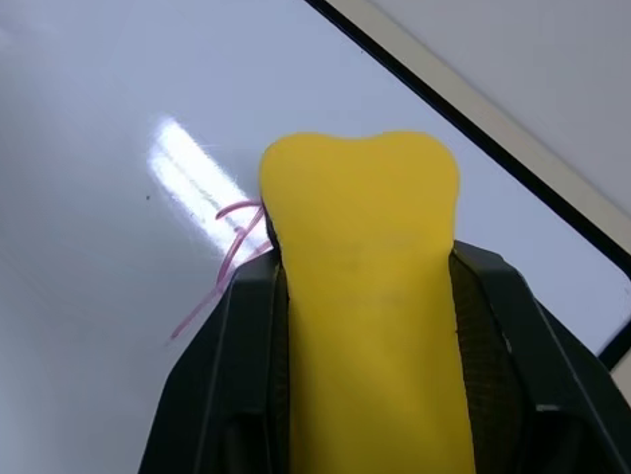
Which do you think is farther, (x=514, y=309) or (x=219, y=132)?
(x=219, y=132)

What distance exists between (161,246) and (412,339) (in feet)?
0.207

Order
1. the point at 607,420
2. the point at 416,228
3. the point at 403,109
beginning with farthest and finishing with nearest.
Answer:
1. the point at 403,109
2. the point at 416,228
3. the point at 607,420

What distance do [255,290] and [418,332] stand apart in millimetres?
28

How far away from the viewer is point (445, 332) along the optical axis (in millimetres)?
89

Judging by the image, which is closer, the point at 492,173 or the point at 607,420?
the point at 607,420

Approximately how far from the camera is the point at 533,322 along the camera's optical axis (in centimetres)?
7.1

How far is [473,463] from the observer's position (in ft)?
0.266

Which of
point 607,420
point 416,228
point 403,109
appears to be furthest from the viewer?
point 403,109

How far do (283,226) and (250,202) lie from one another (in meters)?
0.031

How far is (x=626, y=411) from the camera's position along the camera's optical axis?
0.064m

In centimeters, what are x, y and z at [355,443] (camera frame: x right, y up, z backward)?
(0.6, -3.2, -8.3)

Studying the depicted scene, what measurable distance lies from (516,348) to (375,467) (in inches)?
1.19

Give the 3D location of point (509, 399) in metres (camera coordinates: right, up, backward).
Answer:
(0.024, -0.020, -0.067)

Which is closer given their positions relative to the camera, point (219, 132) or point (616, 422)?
point (616, 422)

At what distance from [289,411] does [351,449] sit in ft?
0.037

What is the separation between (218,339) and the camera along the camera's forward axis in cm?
7.1

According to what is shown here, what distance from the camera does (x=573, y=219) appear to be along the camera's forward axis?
0.123m

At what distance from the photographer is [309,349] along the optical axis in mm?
87

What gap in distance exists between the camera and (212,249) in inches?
4.77

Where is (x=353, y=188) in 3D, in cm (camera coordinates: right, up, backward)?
(0.7, 0.9, -9.9)

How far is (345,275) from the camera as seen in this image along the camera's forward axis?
0.092m

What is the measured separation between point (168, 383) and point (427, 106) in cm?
9.7
